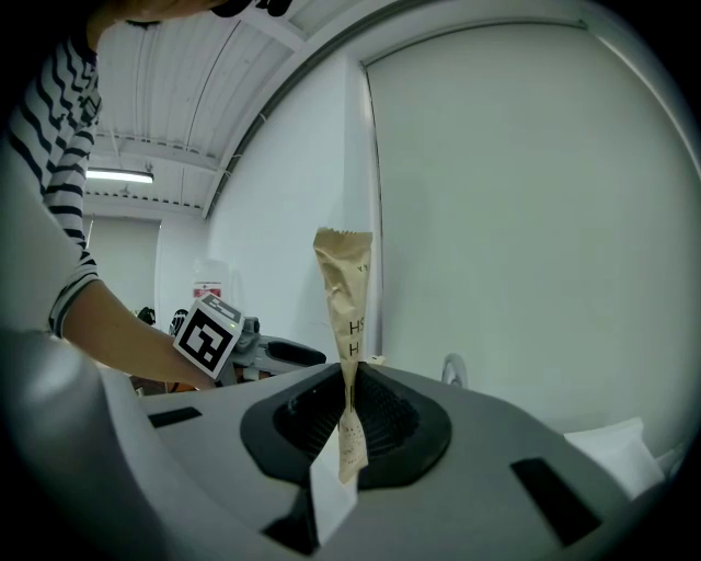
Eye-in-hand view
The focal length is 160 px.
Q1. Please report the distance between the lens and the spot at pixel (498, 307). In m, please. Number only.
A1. 0.318

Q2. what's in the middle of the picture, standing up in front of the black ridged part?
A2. a twisted tan paper wrapper

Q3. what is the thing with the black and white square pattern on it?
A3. a fiducial marker tag

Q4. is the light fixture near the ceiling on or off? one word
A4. on

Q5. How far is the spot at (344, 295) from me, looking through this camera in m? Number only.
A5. 0.089

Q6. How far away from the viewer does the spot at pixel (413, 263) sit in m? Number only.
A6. 0.461

